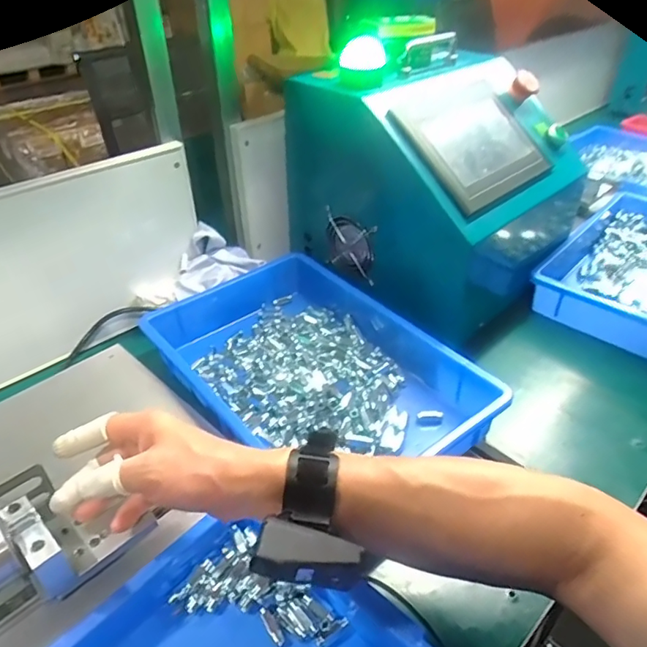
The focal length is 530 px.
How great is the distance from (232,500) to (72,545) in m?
0.148

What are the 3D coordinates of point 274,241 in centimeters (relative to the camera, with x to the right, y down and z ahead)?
(-7.3, -12.3, 79.9)

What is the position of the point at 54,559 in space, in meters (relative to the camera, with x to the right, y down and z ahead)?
(-0.187, 0.165, 0.369)

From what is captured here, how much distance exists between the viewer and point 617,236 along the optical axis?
88.2 centimetres

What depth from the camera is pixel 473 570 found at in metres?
0.356

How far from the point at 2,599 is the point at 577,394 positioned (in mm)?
590

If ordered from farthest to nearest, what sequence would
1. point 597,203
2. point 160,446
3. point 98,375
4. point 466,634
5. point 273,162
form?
point 597,203 → point 273,162 → point 98,375 → point 466,634 → point 160,446

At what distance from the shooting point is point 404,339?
2.003 ft

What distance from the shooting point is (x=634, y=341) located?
65.3 cm

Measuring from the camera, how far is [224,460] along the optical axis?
1.195ft

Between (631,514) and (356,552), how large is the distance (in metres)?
0.178

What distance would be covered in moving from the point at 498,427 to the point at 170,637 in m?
0.372

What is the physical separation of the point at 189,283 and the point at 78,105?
2.138 meters

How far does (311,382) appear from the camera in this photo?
1.845 feet

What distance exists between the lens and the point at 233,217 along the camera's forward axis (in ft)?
2.501

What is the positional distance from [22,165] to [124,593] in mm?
2184

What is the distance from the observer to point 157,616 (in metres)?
0.414

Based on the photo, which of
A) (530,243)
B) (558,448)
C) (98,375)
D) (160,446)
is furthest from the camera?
(530,243)

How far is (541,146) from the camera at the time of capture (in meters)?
0.675

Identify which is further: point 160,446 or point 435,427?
point 435,427

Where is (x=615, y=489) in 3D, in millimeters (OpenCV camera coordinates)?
(280, 159, 508)

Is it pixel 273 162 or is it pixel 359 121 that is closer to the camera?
pixel 359 121

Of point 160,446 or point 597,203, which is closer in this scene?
point 160,446
